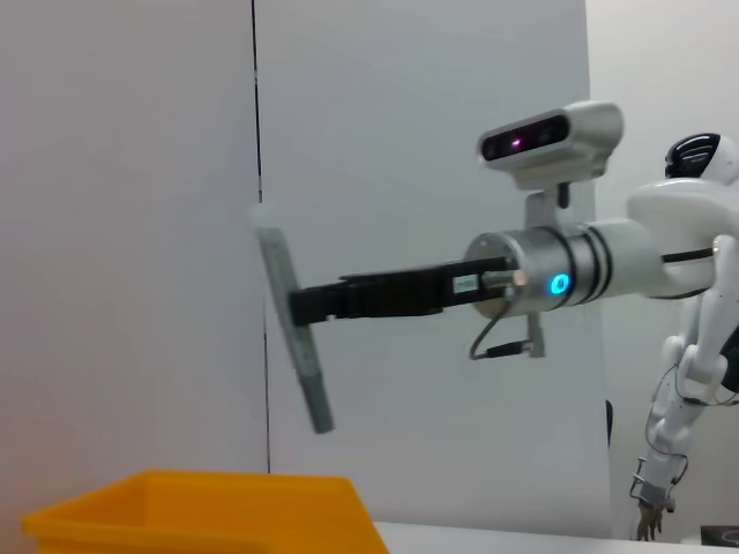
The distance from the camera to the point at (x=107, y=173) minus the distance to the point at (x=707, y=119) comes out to -162.9 cm.
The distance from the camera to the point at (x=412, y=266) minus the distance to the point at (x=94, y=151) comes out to 21.2 cm.
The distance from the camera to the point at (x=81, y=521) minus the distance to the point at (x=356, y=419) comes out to -33.6 cm.
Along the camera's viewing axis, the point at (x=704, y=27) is 226.0 cm out.
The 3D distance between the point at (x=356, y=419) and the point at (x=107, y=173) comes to 40.5 cm.
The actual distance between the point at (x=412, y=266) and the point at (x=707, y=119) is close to 183.8 cm.
